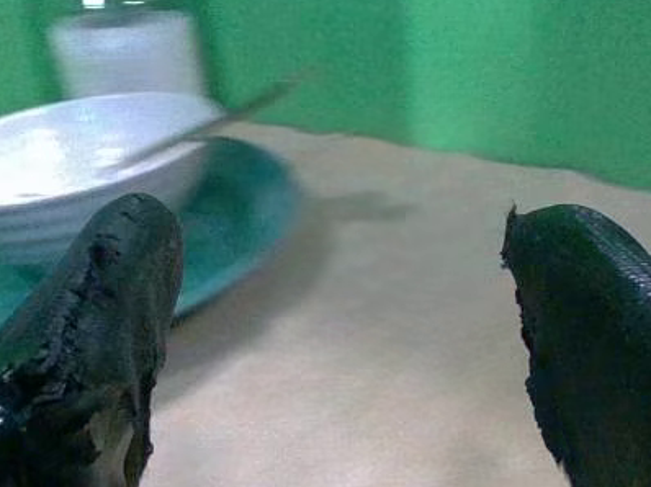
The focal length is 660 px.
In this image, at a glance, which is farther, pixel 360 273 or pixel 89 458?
pixel 360 273

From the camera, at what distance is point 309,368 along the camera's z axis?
24.9cm

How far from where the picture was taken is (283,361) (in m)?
0.254

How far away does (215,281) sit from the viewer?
25.3 cm

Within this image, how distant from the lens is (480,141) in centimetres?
40.3

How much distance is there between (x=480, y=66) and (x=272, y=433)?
25.3 centimetres

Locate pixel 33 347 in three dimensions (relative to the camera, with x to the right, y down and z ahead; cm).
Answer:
(-2.8, 1.0, 6.3)

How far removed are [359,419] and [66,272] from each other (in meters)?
0.166

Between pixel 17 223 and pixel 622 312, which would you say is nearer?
pixel 622 312

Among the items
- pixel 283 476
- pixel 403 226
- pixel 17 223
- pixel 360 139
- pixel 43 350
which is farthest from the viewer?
pixel 360 139

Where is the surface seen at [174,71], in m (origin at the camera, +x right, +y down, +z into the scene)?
(-0.109, -0.124, 0.462)

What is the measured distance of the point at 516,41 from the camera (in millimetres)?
362

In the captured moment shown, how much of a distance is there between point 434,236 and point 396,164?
9.5 cm

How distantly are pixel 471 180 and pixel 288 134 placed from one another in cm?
15.4

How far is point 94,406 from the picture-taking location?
6.5 cm

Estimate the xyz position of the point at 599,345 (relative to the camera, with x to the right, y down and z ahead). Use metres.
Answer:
(0.031, 0.011, 0.076)

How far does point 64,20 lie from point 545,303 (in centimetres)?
43.9

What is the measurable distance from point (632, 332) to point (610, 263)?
1.1cm

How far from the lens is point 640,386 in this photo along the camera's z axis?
0.228ft

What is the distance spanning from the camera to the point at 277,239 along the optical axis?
0.892 feet

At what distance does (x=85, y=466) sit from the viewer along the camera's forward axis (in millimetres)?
66

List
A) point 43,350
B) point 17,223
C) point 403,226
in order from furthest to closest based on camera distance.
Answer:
point 403,226, point 17,223, point 43,350
